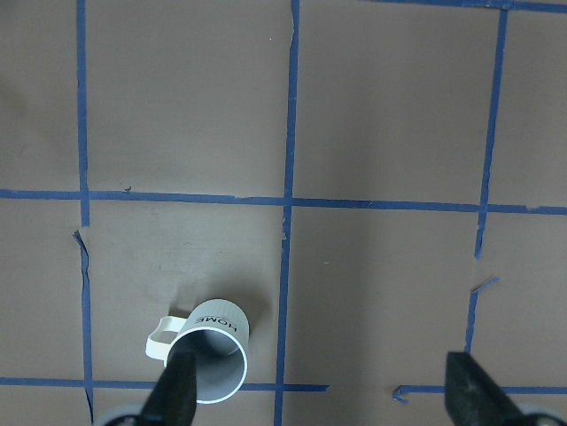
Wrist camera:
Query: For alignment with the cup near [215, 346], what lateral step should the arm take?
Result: Left: 103 mm.
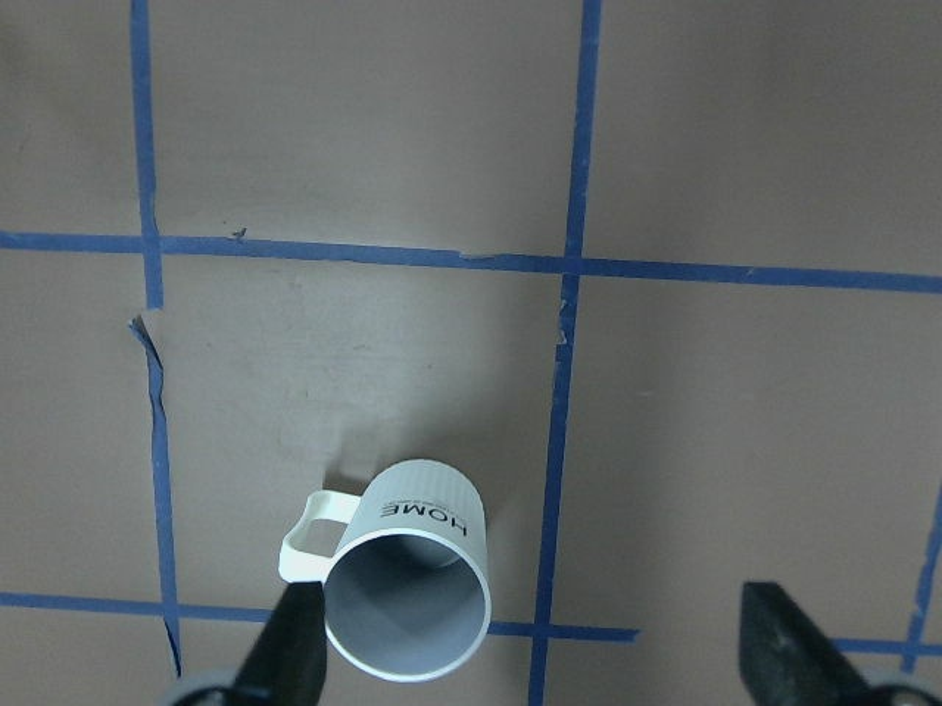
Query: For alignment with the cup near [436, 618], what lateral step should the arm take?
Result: Left: 35 mm.
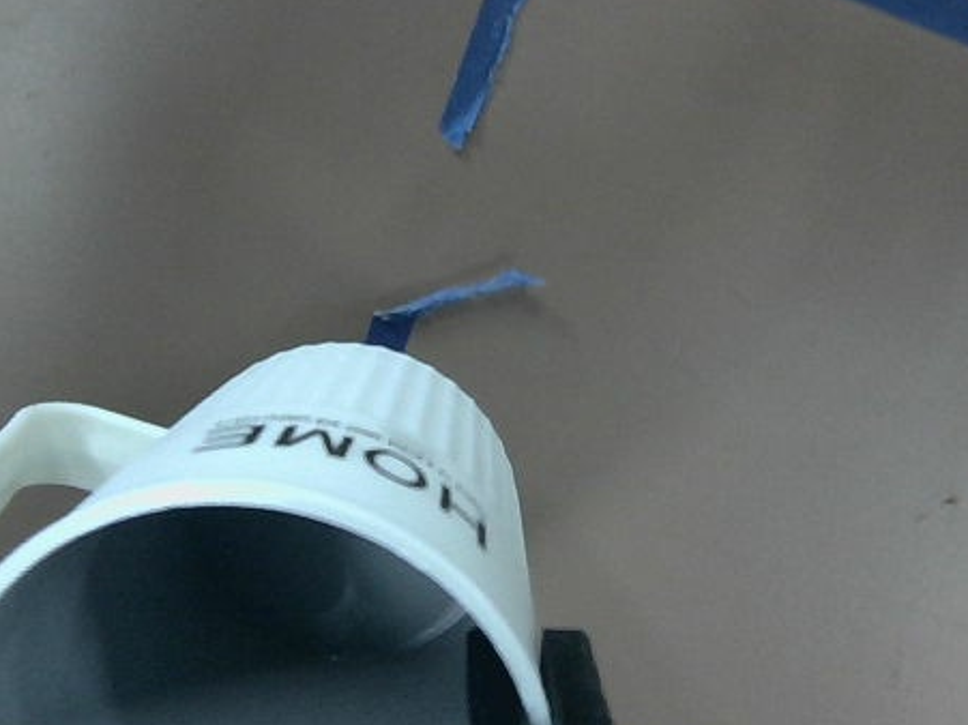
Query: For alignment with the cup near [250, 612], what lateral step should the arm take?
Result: Left: 58 mm.
